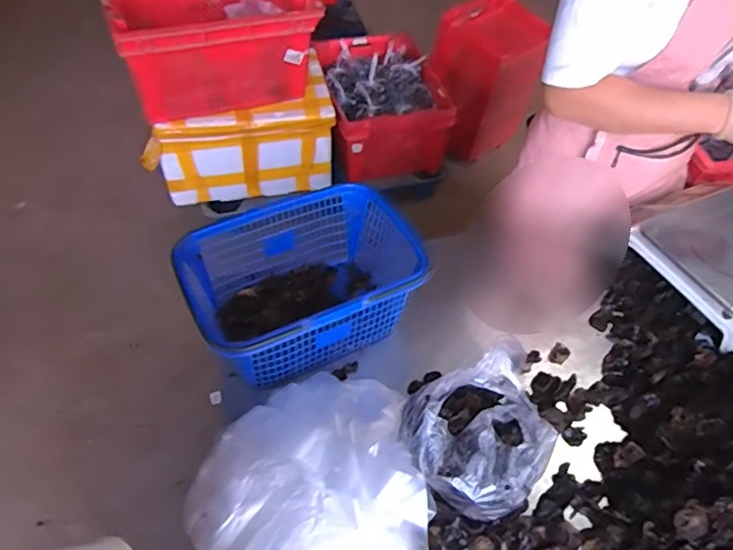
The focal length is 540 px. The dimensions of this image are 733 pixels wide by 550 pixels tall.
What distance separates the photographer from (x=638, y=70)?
0.865 m

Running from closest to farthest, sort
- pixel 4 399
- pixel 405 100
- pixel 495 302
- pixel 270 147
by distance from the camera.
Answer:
pixel 495 302
pixel 4 399
pixel 270 147
pixel 405 100

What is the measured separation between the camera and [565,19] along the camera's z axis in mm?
802

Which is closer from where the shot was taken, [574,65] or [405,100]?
[574,65]

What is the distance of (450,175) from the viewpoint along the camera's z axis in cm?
250.6

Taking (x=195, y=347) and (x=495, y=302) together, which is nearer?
(x=495, y=302)

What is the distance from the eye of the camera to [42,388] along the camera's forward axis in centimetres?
168.3

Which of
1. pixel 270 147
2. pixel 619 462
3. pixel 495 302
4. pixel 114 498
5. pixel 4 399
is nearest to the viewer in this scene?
pixel 619 462

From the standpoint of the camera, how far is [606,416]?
0.829 meters

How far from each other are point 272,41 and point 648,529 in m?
1.585

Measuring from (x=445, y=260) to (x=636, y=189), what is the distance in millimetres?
389

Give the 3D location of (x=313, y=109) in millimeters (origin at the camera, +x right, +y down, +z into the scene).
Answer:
(-189, -587, 1926)

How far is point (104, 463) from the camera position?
1553 millimetres

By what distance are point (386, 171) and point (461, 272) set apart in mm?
1186

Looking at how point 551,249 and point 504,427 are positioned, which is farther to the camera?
point 551,249

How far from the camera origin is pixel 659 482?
2.335 feet

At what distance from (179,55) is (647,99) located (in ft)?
4.211

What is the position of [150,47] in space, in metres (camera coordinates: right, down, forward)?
(-0.610, -0.644, 1.540)

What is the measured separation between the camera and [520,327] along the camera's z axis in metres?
0.941

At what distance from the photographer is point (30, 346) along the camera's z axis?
67.97 inches

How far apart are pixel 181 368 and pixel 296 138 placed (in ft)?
2.886

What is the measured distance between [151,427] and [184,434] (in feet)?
0.363

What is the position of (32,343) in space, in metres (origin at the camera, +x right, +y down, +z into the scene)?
(-1.062, 0.218, 1.737)
